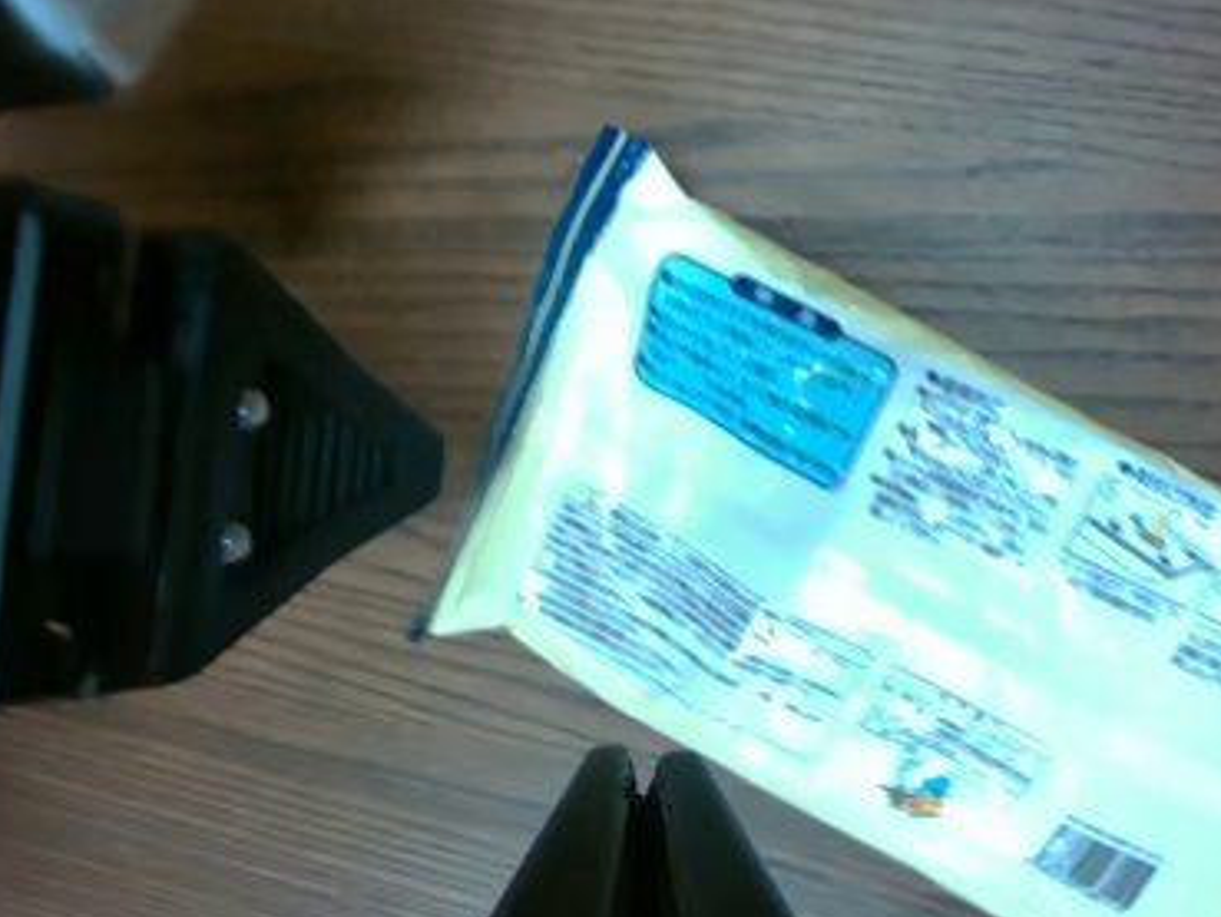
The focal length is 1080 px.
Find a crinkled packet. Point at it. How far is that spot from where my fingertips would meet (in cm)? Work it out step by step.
Where the fingertips would meet: at (636, 810), depth ≈ 9.5 cm
Crinkled packet: at (901, 587), depth ≈ 24.5 cm
Forward = object depth - fingertip depth = 24.5 - 9.5 = 15.0 cm
Right of the fingertips ≈ 6.0 cm
Down from the fingertips ≈ 0.4 cm
Total distance = √(forward² + right² + down²) = √(15.0² + 6.0² + 0.4²) = 16.2 cm
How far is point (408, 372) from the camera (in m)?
0.296
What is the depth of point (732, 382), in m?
0.245
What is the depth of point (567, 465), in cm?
26.3
